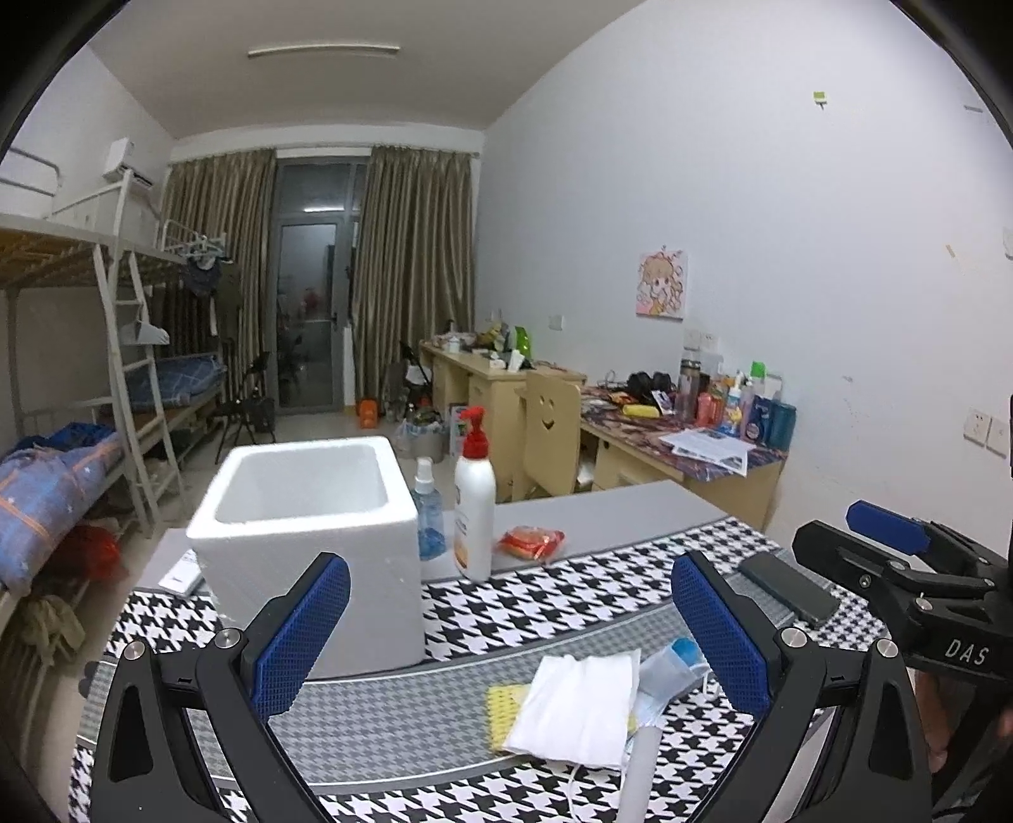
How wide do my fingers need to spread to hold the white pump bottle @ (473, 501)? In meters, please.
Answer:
Probably around 0.044 meters.
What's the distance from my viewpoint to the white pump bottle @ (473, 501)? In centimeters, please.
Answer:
It's roughly 40.0 centimeters from the lens.
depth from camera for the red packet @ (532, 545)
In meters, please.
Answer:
About 0.478 meters from the camera.
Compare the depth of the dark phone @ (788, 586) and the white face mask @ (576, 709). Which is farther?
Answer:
The dark phone is the more distant one.
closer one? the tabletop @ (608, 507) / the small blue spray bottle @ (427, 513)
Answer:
That would be the small blue spray bottle.
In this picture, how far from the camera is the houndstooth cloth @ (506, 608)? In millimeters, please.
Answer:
The camera is 391 millimeters from the houndstooth cloth @ (506, 608).
